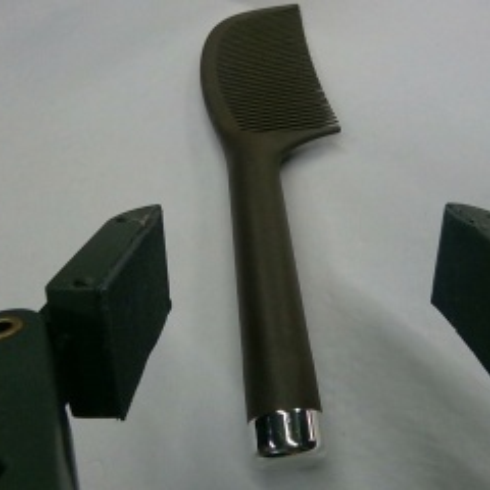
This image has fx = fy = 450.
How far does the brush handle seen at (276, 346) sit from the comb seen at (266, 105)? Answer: About 10.9 centimetres apart.
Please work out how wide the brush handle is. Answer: I'd say 1.7 centimetres.
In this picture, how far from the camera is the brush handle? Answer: Somewhere near 11.8 centimetres.
